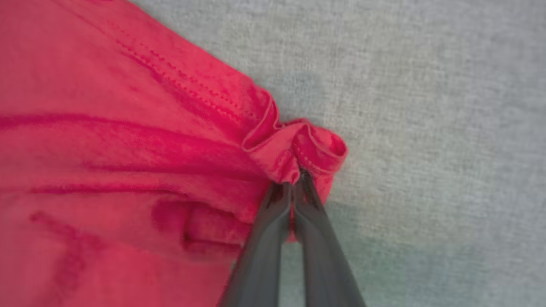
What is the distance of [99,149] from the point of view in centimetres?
9.8

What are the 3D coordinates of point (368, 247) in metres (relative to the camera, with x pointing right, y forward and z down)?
(0.041, 0.098, 0.040)

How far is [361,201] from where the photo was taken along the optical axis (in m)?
0.095

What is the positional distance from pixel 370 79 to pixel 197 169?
0.254 feet

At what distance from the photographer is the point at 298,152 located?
3.54 inches

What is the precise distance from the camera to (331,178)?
0.094 meters

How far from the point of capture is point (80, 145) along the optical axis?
9.8 cm

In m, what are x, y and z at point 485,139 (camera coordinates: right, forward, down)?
(0.086, 0.089, -0.005)

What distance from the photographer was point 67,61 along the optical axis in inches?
3.68

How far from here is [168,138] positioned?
0.095 meters

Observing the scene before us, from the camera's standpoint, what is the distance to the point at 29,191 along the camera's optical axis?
102mm

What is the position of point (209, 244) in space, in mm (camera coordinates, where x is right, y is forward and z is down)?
(-27, 100, 38)

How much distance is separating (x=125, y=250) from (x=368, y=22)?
137 mm

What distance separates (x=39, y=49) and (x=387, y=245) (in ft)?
0.544

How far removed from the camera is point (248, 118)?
0.301 ft

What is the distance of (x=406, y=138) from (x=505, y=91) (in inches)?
1.75

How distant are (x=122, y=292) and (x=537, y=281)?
189mm
